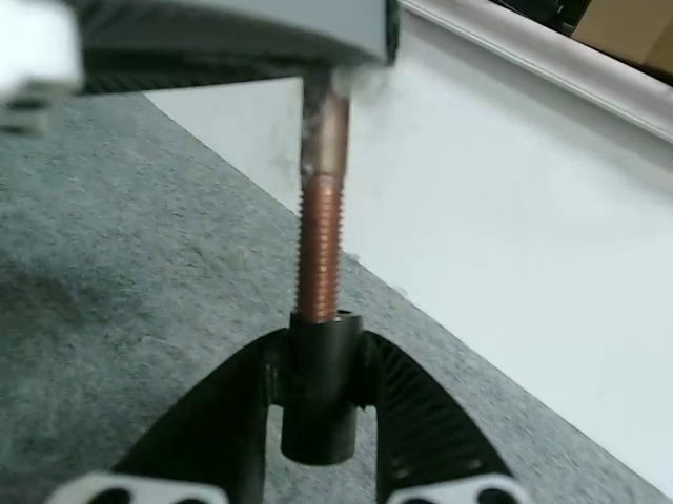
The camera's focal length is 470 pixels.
The Euclidean distance from the spot at pixel <283, 488> to the black sleeve near <315, 394> measures 5.4 in.
The spot at pixel <514, 162> is at a depth of 16.2 in.
The scene depth at the black sleeve near <315, 394> is 4.6 in.
Measured point to point, the spot at pixel <54, 390> and the spot at pixel <142, 334> are 2.3 in apart.
The spot at pixel <142, 334> appears at a camera distance of 10.5 in.
The spot at pixel <561, 154> appears at a camera distance of 15.5 in.
